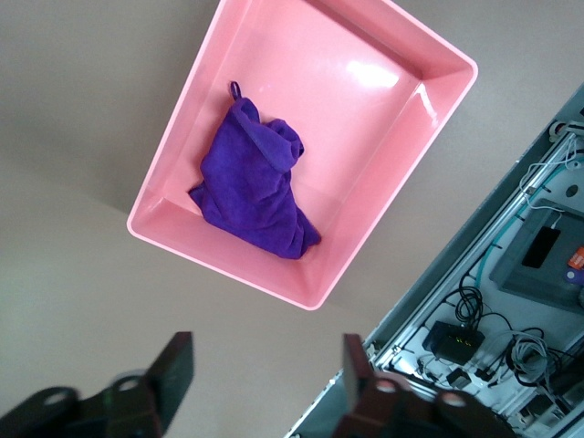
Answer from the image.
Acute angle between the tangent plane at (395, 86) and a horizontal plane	1°
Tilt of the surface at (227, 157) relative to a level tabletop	4°
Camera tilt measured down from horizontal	67°
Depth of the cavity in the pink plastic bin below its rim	9.8 cm
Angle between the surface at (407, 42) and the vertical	4°
